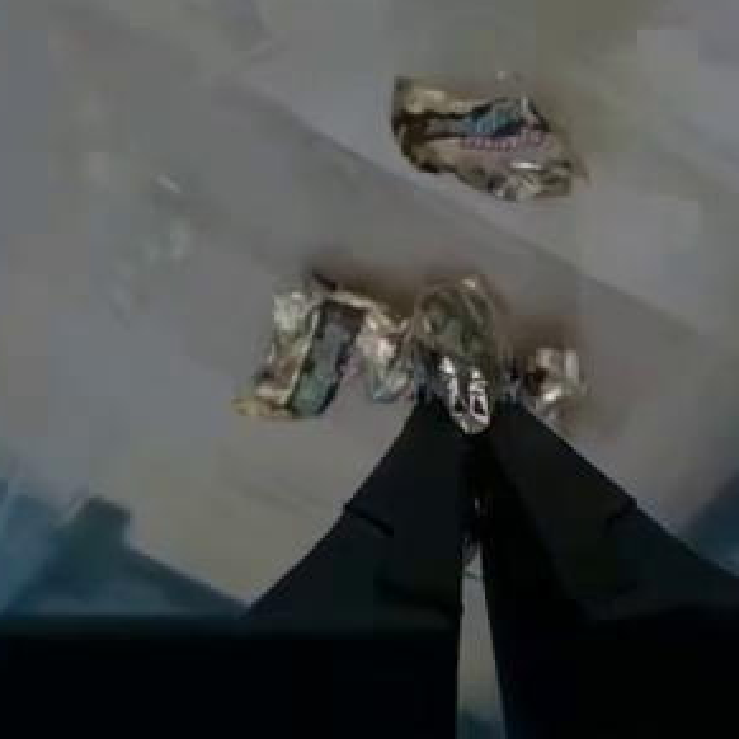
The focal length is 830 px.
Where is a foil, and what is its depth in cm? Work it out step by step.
Location: (478, 140)
Edges: (396, 130), (571, 157)
Size in the image = sqrt((571 - 396)^2 + (157 - 130)^2) = 177 px
True size ≈ 4.5 cm
Depth = focal length * true size / size in the image = 830 * 4.5 / 177 = 21.1 cm
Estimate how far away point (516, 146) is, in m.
0.204
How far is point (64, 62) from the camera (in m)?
0.232
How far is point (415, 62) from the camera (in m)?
0.212
